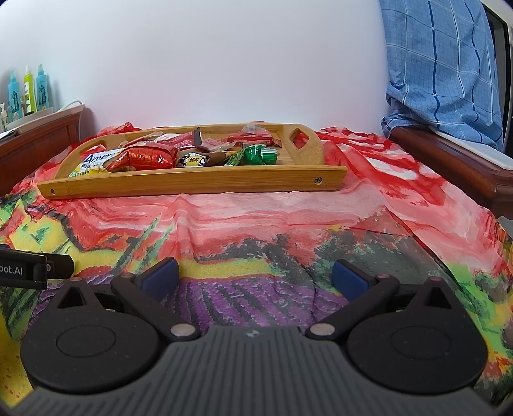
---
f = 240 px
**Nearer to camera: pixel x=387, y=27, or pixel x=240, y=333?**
Pixel x=240, y=333.

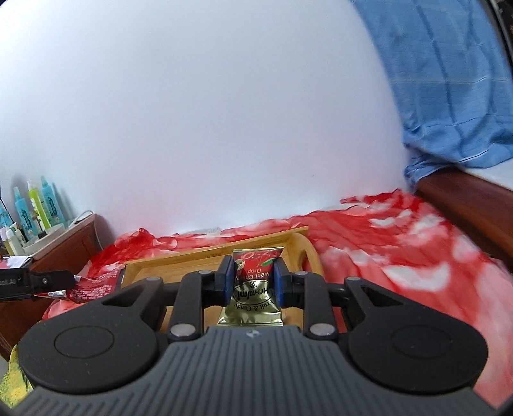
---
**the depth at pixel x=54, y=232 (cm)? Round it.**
50 cm.

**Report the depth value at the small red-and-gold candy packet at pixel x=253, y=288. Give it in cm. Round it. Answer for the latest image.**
13 cm.

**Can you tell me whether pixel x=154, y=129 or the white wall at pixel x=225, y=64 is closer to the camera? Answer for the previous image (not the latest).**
Pixel x=154, y=129.

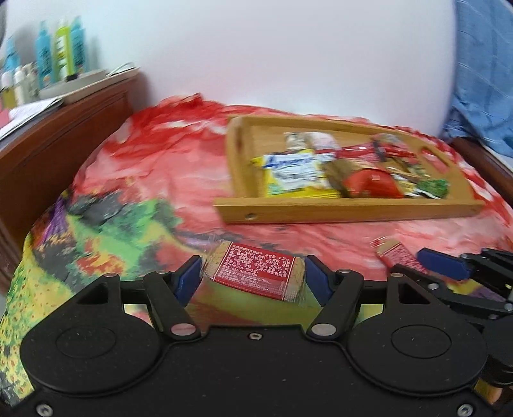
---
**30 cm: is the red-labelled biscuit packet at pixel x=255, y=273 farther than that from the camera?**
No.

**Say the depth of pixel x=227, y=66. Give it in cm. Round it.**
55 cm.

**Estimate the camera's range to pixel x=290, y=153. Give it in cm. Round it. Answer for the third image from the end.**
32 cm.

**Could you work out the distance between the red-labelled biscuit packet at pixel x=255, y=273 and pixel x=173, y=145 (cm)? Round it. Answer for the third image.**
27 cm.

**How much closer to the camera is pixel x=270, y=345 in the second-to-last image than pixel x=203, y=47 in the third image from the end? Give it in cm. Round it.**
50 cm.

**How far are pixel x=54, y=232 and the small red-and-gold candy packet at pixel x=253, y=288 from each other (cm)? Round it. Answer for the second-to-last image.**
67 cm.

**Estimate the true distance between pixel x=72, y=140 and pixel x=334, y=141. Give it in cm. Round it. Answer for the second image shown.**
81 cm.

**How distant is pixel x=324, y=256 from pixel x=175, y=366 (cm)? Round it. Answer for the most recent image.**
17 cm.

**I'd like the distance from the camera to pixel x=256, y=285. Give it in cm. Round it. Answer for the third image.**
14 cm.

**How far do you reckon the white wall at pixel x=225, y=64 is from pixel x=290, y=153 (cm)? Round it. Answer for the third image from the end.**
42 cm.

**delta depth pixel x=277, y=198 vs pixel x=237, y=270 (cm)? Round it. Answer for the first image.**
8 cm.

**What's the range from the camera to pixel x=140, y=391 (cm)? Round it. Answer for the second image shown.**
3 cm.

